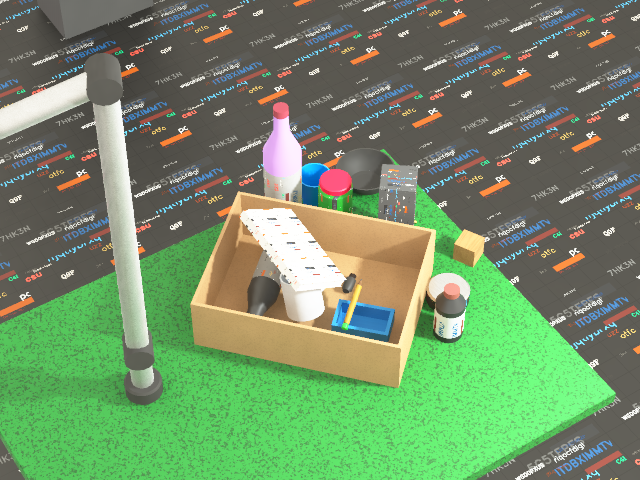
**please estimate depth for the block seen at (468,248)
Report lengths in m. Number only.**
2.99

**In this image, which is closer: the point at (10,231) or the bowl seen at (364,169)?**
bowl seen at (364,169)

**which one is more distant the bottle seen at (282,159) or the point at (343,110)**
point at (343,110)

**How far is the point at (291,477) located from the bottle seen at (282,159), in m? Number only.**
0.63

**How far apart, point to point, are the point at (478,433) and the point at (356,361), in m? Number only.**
0.26

